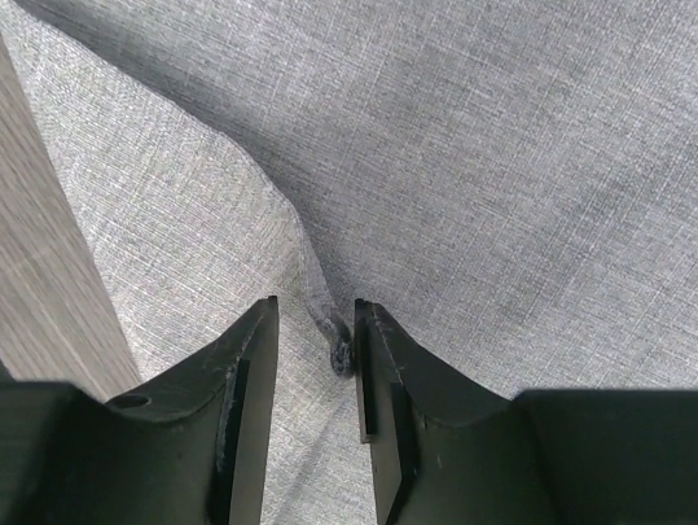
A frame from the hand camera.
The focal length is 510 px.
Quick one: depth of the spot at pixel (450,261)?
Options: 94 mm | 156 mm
156 mm
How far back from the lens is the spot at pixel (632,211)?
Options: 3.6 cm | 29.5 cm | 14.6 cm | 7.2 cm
14.6 cm
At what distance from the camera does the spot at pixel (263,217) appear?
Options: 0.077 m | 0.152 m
0.152 m
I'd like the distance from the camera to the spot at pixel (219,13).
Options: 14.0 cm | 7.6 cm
14.0 cm
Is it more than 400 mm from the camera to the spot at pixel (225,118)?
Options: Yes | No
No
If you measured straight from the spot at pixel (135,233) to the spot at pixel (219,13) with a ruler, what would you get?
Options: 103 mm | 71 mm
71 mm
